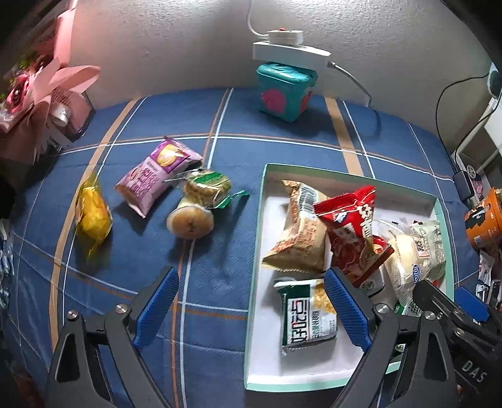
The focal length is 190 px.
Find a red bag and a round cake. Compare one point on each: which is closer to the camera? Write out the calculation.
Red bag: at (351, 226), depth: about 13.4 cm
Round cake: at (190, 220), depth: about 18.5 cm
Depths: 13.4 < 18.5
Closer to the camera: red bag
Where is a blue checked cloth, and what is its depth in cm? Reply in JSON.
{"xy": [219, 282], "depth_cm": 18.6}
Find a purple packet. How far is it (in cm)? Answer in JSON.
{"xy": [154, 178], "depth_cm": 20.2}
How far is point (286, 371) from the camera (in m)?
0.145
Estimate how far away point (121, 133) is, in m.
0.282
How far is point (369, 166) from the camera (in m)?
0.251
